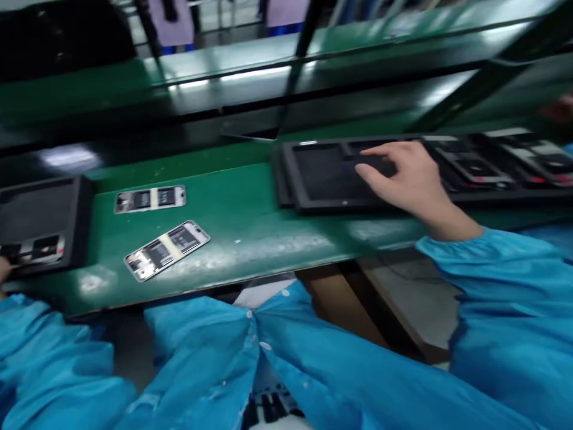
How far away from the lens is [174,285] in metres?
0.31

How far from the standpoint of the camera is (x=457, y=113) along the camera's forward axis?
537 mm

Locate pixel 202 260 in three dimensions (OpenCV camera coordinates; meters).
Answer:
(-0.159, 0.122, 0.337)

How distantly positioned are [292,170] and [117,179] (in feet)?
1.47

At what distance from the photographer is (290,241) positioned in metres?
0.40

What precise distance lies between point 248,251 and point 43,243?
442mm

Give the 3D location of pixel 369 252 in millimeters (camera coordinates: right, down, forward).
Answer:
(156, 101, 480)

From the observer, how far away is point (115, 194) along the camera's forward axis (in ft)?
1.13

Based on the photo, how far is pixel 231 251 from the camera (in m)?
0.36

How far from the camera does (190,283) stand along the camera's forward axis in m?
0.32

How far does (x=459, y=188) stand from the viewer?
47.2cm

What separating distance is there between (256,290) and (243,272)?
8.96 inches

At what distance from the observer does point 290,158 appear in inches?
16.65

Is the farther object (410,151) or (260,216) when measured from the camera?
(260,216)

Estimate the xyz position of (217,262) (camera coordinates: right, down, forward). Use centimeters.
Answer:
(-13.0, 12.4, 34.5)

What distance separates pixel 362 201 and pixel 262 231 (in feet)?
0.63

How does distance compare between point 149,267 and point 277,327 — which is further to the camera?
point 277,327

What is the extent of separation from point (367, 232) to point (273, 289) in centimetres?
30.3

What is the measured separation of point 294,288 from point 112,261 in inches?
18.29

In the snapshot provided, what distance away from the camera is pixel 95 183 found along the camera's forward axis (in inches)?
13.69
